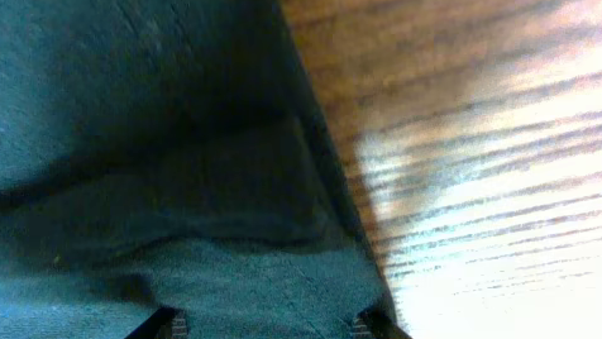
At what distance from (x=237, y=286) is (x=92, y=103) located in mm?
46

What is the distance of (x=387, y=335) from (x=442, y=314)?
1.18 inches

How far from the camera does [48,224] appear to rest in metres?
0.074

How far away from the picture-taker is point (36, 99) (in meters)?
0.059

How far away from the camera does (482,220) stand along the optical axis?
80 mm

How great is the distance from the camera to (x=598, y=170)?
72 mm

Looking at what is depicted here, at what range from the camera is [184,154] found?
0.066m

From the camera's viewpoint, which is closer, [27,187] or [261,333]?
[27,187]

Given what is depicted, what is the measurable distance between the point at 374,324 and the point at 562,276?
0.042 metres

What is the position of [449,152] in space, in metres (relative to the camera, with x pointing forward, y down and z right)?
(0.069, -0.003, 0.024)

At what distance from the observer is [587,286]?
0.093m

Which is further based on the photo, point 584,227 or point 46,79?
point 584,227

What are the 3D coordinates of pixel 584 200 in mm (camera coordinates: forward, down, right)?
(77, 6, 50)

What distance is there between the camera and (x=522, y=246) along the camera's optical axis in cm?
8.4

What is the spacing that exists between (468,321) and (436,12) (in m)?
0.079

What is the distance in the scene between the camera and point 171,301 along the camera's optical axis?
8.9 cm

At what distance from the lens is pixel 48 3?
0.168 feet

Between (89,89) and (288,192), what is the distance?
0.114ft

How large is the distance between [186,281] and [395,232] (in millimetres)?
44

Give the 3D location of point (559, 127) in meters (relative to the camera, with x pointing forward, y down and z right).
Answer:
(0.066, -0.006, 0.040)
